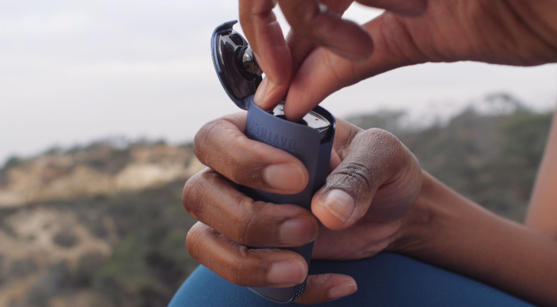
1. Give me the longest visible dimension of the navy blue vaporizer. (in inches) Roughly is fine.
~4 inches.
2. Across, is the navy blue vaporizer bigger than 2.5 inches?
No.
